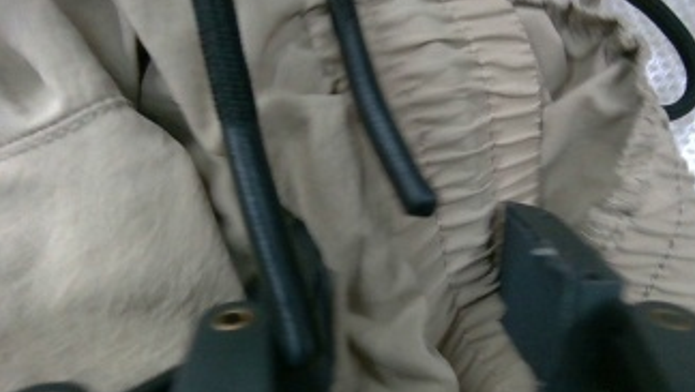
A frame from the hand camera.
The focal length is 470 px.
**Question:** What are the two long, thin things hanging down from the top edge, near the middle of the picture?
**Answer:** They are the two ends of a drawstring cord.

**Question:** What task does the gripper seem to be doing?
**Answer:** It seems to be handling a piece of clothing, perhaps to fold it or pick it up.

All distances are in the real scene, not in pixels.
**Question:** Based on this photo, what's the distance between point (x=110, y=333) and point (x=378, y=247)?
**Answer:** I'd say 5.1 cm.

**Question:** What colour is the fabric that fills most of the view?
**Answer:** The fabric is beige.

**Question:** What is the distance between point (x=378, y=208) and the elastic waistband at (x=466, y=93), measured point to point?
**Answer:** Roughly 2.9 cm in a straight line.

**Question:** What's the z-distance of point (x=524, y=232) from the camera?
**Answer:** About 8.4 cm from the camera.

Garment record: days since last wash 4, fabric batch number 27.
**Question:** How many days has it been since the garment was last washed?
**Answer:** 4 days

**Question:** Give me the range from the camera to the elastic waistband at (x=466, y=93).
**Answer:** That's 9.2 cm.

